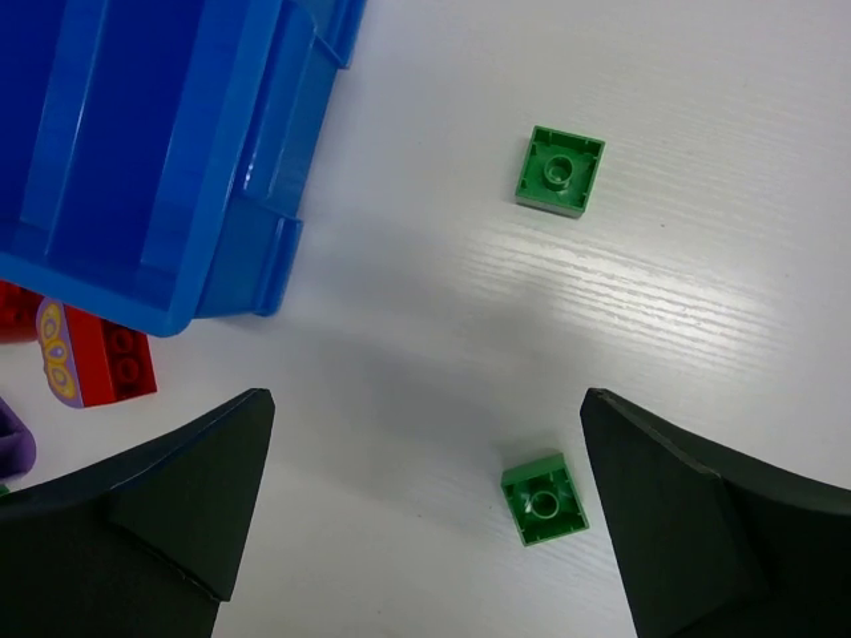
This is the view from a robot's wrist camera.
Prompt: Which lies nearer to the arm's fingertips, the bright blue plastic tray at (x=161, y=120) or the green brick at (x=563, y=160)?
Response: The green brick

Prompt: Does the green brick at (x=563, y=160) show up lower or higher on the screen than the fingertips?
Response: Higher

